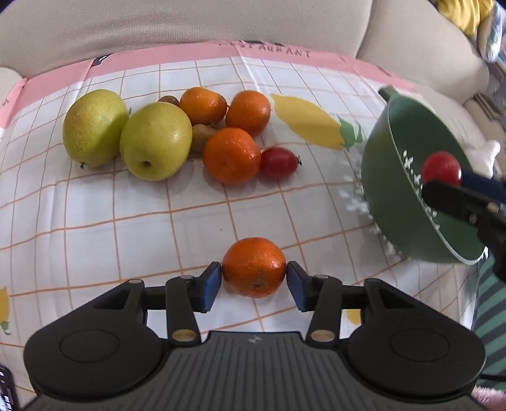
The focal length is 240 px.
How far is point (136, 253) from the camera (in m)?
0.167
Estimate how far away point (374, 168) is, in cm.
19.3
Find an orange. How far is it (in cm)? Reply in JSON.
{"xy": [253, 266], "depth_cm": 14.0}
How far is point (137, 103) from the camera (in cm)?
22.3
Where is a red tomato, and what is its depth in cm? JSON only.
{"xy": [280, 163], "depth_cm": 20.2}
